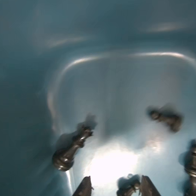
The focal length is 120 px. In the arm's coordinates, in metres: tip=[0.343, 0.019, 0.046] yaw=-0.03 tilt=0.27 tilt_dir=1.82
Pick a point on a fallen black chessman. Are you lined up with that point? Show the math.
Fallen black chessman: at (127, 193)
Where the gripper would land: (116, 159)
Error right in the image ≈ 0.012 m
Error up in the image ≈ -0.033 m
Image right, in the arm's axes = (cos(yaw), sin(yaw)) = (cos(-0.03), sin(-0.03)) = (1.000, -0.030)
Image up, in the arm's axes = (-sin(yaw), cos(yaw)) = (0.030, 1.000)
Move = error right · image right + error up · image up = 0.012 · (1.000, -0.030) + (-0.033) · (0.030, 1.000) = (0.011, -0.033) m
Target = tip + move = (0.343, 0.019) + (0.011, -0.033) = (0.354, -0.014) m
Length of the move = √(0.011² + (-0.033)²) = 0.035 m
Lined up (within 0.02 m)? 0.035 ≥ 0.02, so no
